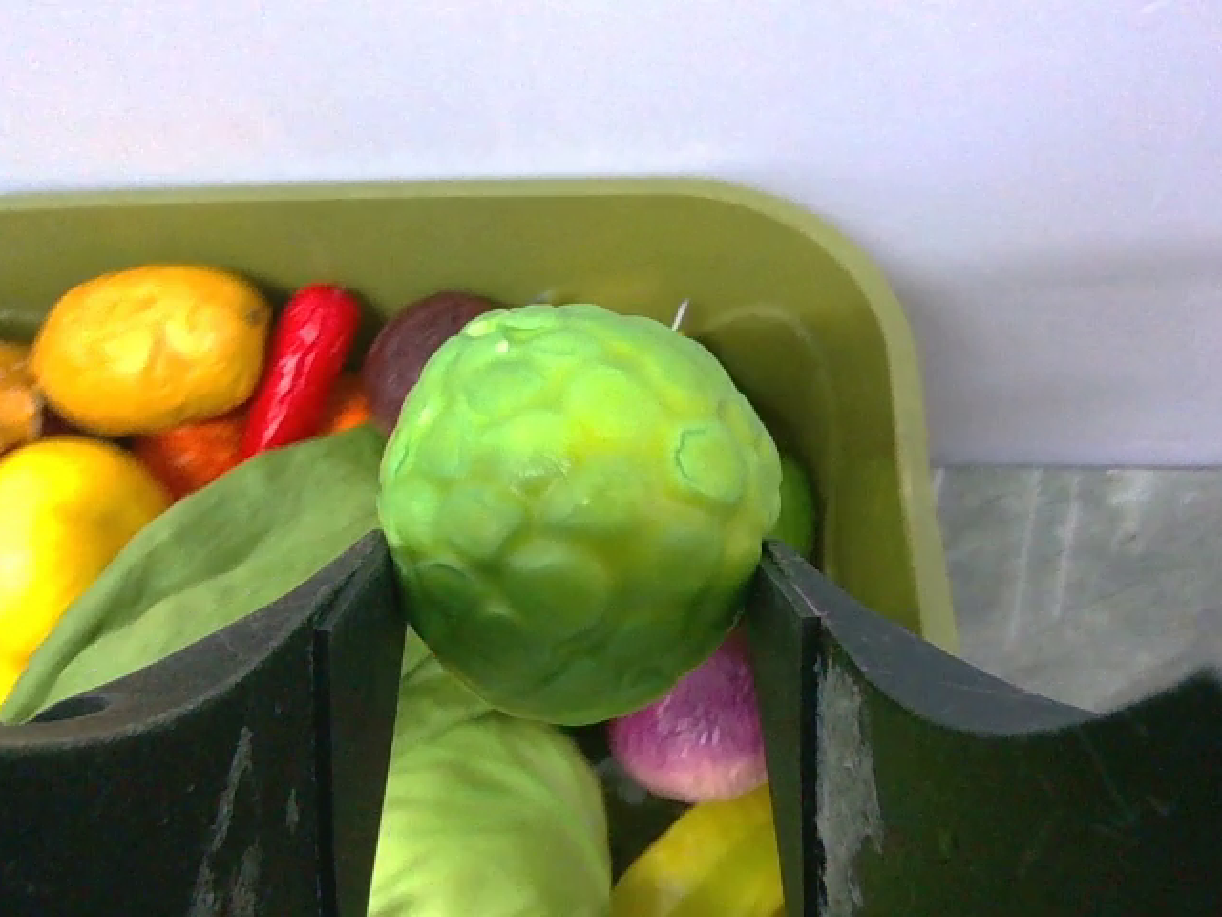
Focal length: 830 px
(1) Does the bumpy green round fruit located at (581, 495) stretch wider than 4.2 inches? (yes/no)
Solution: No.
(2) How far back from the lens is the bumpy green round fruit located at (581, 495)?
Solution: 5 inches.
